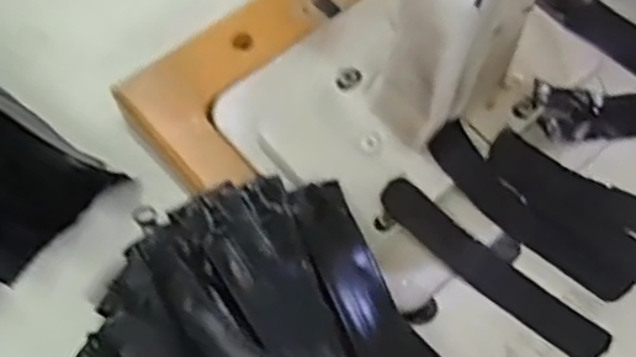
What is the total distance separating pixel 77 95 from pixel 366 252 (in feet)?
0.81

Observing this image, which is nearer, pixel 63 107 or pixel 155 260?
pixel 155 260

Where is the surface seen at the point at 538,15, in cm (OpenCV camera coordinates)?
(13.9, -10.3, 48.5)

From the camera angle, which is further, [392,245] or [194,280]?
[392,245]

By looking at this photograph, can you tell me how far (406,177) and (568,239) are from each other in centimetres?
9.6

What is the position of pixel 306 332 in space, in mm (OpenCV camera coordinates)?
(-6, 76, 381)

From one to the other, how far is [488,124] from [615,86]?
0.295 ft

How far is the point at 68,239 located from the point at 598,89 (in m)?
0.33

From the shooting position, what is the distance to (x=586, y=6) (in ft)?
1.63

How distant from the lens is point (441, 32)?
370 millimetres

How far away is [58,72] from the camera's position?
548 millimetres

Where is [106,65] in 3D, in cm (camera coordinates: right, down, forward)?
(-15.0, -8.0, 55.2)

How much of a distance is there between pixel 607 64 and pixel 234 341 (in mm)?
290

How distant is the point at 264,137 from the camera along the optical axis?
1.529 ft

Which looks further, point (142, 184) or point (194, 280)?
point (142, 184)

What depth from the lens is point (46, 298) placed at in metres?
0.45

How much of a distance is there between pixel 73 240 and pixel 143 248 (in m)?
0.08

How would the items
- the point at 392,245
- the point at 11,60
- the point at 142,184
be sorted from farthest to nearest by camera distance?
1. the point at 11,60
2. the point at 142,184
3. the point at 392,245

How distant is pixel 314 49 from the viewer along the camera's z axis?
0.50m

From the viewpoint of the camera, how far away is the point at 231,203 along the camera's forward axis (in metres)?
0.41

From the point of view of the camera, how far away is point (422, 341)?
40.6 cm

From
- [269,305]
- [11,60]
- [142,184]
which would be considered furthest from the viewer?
[11,60]

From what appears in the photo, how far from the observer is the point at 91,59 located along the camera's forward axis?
55.6 centimetres
